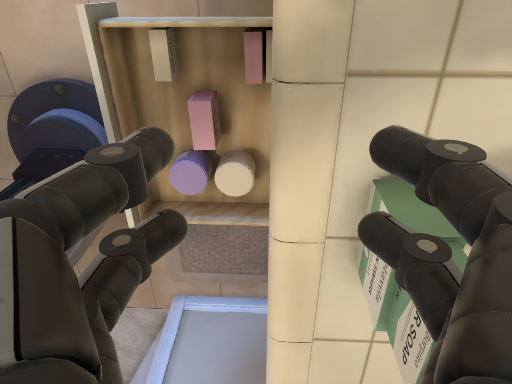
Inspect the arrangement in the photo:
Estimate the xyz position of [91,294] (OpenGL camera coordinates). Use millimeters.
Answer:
(-50, -31, -104)

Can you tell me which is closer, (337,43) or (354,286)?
(337,43)

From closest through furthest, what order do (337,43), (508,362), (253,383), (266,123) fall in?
(508,362) < (337,43) < (266,123) < (253,383)

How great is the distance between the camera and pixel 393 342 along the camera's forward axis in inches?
10.24

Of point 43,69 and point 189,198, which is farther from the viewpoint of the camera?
point 43,69

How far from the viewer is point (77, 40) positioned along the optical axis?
109.3 centimetres

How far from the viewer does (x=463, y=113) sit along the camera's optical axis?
0.877 ft

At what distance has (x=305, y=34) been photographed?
0.24 metres

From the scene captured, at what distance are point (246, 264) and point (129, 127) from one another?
966 millimetres

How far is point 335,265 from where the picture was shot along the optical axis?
35.3 cm

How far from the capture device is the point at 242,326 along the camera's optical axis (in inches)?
60.16

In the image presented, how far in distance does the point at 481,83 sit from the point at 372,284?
0.583ft

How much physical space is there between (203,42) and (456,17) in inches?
20.67

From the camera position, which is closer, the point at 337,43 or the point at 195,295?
the point at 337,43

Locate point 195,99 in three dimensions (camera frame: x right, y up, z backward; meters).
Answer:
(-0.116, 0.178, -0.659)

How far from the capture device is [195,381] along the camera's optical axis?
1.31 metres

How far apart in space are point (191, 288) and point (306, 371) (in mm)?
1268

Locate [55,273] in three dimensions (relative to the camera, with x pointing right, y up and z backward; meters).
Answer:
(-0.036, -0.015, -0.062)

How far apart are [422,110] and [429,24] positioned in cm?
6.1

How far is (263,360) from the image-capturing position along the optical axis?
4.553 ft

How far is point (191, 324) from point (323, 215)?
4.560 ft

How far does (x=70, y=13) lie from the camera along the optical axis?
1054mm

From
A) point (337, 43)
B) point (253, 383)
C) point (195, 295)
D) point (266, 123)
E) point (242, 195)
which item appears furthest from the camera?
point (195, 295)
